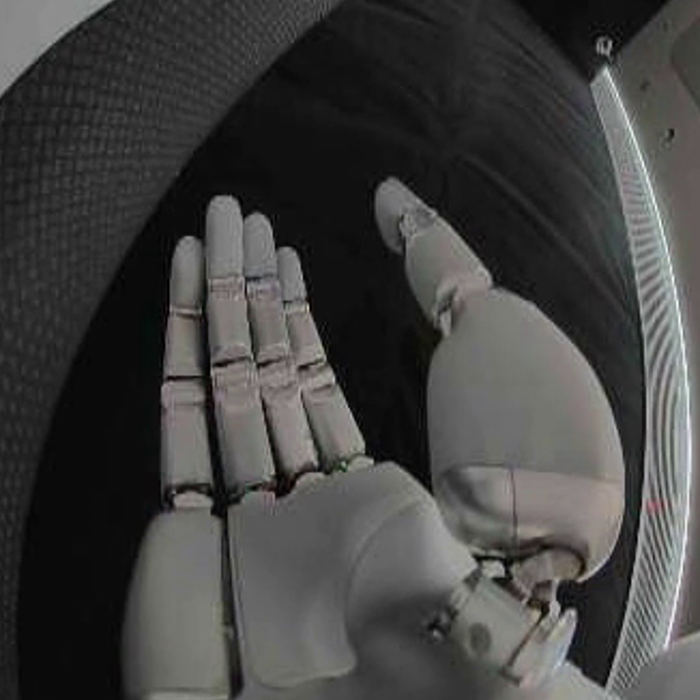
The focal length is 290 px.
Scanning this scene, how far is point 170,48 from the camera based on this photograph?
0.14 meters

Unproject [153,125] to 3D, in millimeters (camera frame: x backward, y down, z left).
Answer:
(-171, -134, 160)

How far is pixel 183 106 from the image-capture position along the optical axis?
0.19 metres

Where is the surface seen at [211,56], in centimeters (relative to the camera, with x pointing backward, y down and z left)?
(-18.8, -20.3, 13.0)

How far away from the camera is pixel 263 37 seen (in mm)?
241

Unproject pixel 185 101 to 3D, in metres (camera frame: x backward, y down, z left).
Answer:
(-0.192, -0.166, 0.149)

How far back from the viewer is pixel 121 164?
159mm

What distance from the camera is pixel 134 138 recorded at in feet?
0.52

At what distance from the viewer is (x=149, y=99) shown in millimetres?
152

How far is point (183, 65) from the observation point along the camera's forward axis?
164 mm

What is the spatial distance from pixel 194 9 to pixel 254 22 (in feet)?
0.33

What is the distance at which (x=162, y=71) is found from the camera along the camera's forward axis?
147 millimetres

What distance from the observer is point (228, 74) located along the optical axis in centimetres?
22.7
